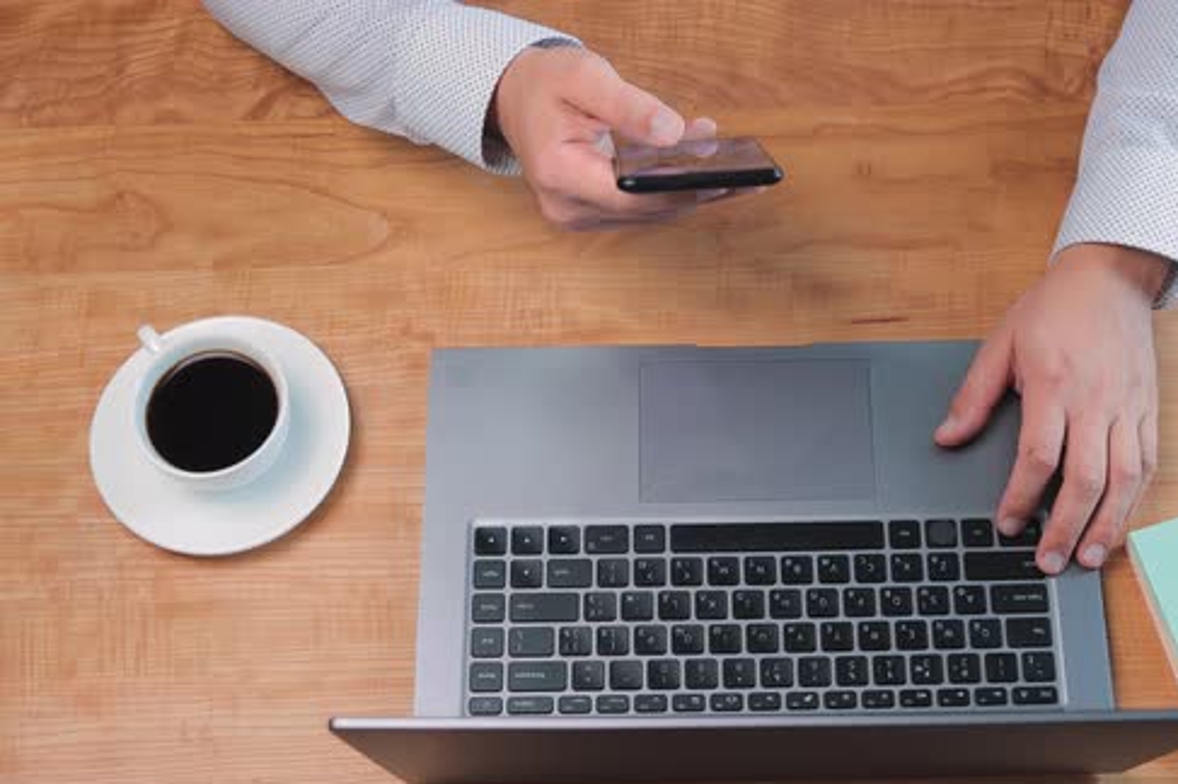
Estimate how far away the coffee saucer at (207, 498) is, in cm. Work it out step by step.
Endpoints: (87, 435), (351, 435)
True size ≈ 16.8 cm
Apparent size = 351 − 87 = 264 px
Focal length ≈ 1200 px
Distance from the camera = focal length × true size / apparent size = 1200 × 16.8 / 264 = 76.4 cm
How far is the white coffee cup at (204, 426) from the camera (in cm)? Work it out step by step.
Endpoints: (213, 318), (213, 490)
True size ≈ 10.3 cm
Apparent size = 490 − 318 = 172 px
Distance from the camera = focal length × true size / apparent size = 1200 × 10.3 / 172 = 71.9 cm
